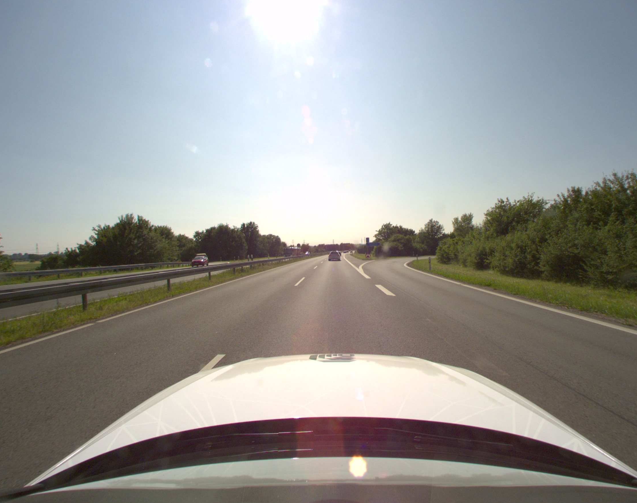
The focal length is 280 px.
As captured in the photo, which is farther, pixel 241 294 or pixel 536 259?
pixel 536 259

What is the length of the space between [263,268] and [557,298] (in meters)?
20.3

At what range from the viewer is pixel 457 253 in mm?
30168

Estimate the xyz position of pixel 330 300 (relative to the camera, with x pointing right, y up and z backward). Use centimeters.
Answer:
(38, -148, -854)

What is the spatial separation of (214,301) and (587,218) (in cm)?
1993

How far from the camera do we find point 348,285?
12.2 metres

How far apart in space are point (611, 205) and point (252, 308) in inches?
832

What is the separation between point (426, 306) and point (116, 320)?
7.56 m

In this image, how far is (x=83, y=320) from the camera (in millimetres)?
6905

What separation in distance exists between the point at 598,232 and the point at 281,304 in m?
16.1

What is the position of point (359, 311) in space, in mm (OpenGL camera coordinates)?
(1037, -1478, -6917)

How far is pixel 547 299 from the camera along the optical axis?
8.06 m

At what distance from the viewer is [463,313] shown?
6558 mm

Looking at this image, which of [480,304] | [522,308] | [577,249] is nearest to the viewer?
[522,308]

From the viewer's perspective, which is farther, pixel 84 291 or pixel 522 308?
pixel 84 291

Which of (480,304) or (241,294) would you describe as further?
(241,294)

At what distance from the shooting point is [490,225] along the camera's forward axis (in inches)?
984

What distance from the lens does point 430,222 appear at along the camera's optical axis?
73.9m

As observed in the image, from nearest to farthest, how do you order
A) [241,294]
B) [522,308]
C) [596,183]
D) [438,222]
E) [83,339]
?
[83,339] → [522,308] → [241,294] → [596,183] → [438,222]

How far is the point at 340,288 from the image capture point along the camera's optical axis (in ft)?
36.9

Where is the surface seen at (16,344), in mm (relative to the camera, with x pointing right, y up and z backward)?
(-5328, -1632, -5119)

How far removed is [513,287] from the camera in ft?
33.4

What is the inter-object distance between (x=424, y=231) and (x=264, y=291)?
238 feet
